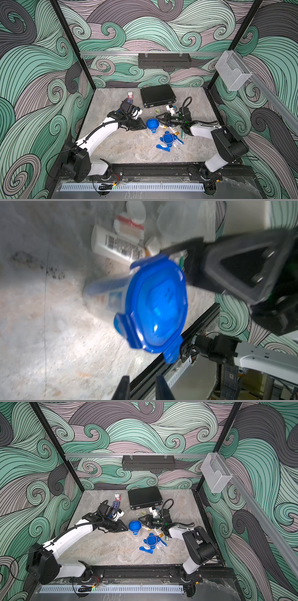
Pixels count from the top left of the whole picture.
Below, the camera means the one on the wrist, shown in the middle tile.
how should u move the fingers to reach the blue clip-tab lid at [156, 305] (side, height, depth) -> About 1.3 cm right, 4.3 cm up and 3.9 cm forward.
